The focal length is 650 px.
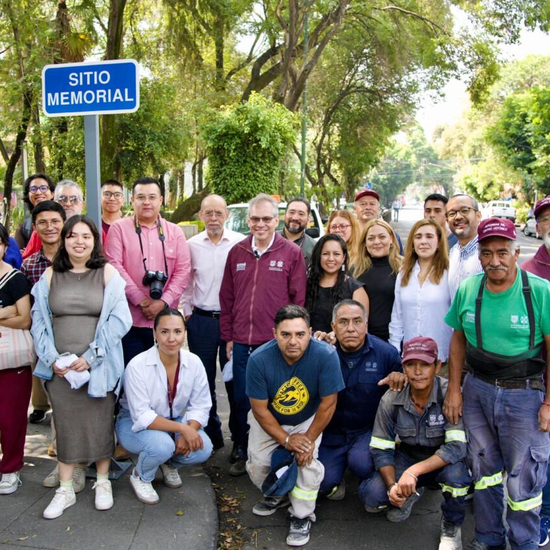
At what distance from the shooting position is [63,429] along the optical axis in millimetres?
4202

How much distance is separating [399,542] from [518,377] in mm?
1284

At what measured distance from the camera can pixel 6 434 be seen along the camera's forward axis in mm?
4321

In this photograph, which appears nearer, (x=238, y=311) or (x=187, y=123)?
(x=238, y=311)

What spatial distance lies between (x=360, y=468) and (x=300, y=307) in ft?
3.80

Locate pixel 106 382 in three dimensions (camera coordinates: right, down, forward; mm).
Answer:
(-1090, 696, 4187)

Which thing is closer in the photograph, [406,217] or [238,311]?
[238,311]

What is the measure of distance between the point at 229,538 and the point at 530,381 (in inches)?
81.3

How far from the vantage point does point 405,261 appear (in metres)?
4.96

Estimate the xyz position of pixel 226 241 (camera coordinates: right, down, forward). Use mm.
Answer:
(-405, -280, 5431)

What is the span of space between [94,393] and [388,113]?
30.2 m

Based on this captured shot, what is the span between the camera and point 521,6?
20.0 metres

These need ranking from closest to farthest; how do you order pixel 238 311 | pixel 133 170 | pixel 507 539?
pixel 507 539 → pixel 238 311 → pixel 133 170

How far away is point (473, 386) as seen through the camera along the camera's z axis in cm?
398

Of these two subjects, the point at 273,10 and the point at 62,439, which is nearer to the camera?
the point at 62,439

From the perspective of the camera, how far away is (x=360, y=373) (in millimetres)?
4612

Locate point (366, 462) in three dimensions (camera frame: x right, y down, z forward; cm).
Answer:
(61, 126, 438)

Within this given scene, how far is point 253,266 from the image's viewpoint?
497 cm

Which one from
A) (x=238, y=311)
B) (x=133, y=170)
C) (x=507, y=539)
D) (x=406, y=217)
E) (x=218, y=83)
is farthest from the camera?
(x=406, y=217)

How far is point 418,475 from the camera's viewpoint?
160 inches

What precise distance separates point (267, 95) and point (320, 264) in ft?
82.7

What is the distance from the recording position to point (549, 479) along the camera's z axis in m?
4.12

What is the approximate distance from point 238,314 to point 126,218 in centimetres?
121
